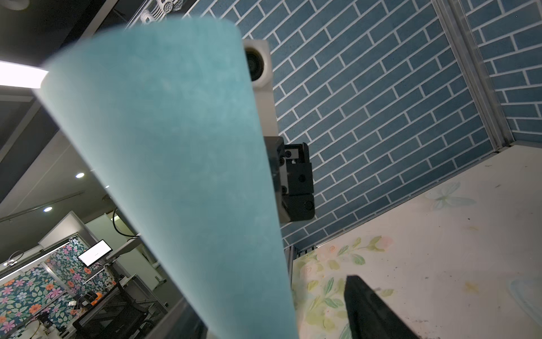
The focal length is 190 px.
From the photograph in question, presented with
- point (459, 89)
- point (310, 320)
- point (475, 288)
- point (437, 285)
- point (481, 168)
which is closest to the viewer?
point (475, 288)

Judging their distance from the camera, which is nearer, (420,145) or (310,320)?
(310,320)

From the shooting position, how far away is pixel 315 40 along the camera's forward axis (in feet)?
1.793

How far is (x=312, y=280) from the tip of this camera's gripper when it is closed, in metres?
0.515

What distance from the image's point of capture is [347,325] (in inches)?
15.22

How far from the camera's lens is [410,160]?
2.018ft

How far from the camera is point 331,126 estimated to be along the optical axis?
608 mm

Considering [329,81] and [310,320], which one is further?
[329,81]

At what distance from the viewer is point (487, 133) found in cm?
57.0

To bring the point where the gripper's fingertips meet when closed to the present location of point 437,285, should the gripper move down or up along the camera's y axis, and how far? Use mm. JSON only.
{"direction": "down", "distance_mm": 137}

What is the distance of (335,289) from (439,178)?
1.615ft

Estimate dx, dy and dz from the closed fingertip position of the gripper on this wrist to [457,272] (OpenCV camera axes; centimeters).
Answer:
(33.5, 11.4, 25.2)

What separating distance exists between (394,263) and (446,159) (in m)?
0.397

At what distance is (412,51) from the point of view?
534mm

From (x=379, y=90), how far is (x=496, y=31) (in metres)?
0.249

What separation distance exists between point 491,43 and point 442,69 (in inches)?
3.70

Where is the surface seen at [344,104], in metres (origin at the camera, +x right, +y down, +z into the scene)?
(0.218, -0.205, 0.586)

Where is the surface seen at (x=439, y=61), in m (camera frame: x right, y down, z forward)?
(0.467, -0.300, 0.535)

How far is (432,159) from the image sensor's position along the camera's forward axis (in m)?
0.608

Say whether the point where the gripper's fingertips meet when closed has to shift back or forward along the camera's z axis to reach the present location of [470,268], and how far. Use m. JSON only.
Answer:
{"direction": "forward", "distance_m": 0.244}

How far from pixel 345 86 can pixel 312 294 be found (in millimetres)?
559

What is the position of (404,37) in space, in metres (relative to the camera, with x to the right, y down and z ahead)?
(0.362, -0.357, 0.527)

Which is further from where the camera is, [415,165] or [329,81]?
[415,165]

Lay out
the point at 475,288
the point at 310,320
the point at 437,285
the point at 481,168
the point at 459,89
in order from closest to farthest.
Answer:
the point at 475,288 → the point at 437,285 → the point at 310,320 → the point at 481,168 → the point at 459,89

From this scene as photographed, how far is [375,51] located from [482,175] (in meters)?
0.414

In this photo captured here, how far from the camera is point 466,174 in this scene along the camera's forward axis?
52.2 centimetres

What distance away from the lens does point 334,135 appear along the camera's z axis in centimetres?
61.4
